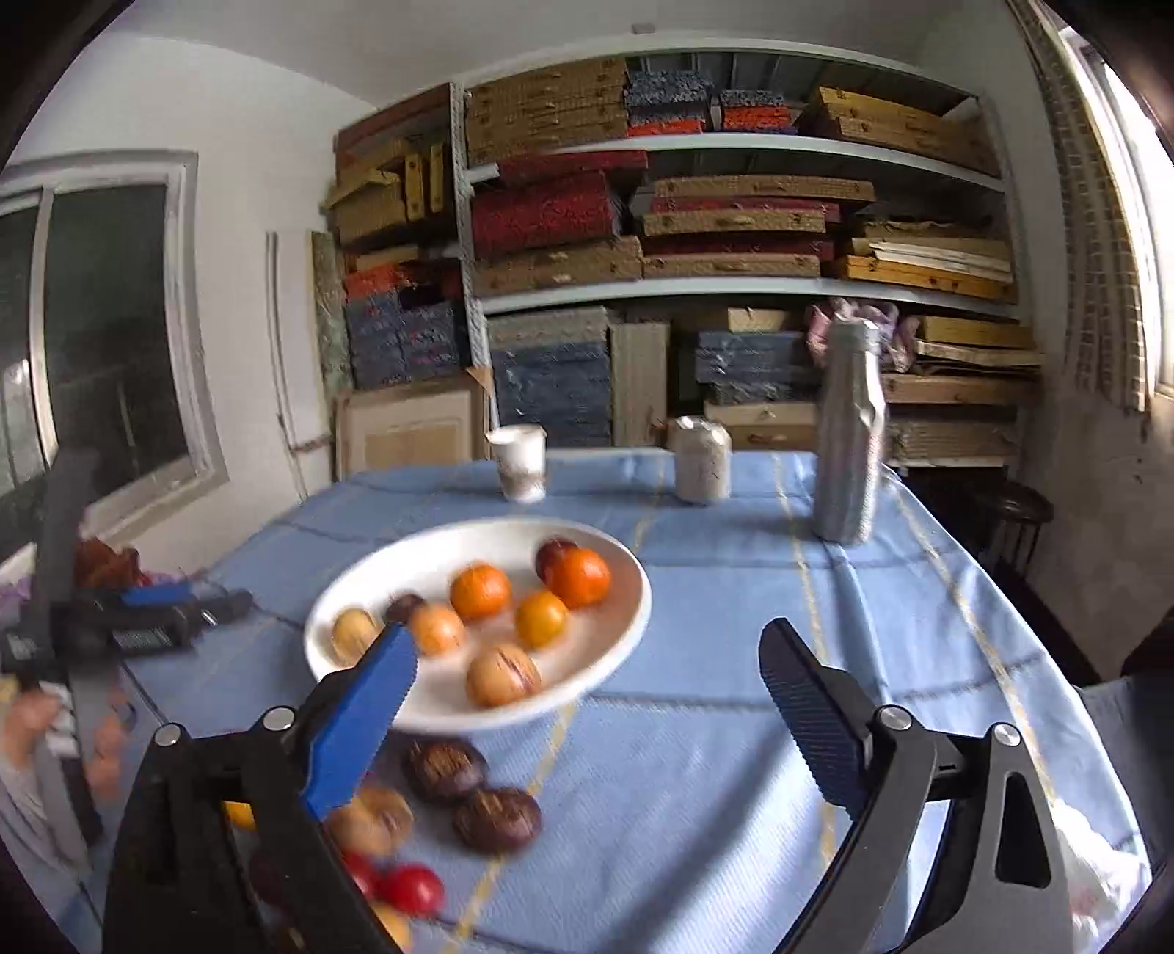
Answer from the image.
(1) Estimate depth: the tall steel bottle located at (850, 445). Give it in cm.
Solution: 36.4 centimeters.
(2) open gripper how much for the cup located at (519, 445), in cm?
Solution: 5.9 centimeters.
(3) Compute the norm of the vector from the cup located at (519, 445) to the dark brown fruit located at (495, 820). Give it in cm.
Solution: 43.7 centimeters.
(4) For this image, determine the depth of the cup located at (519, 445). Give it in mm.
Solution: 544 millimeters.
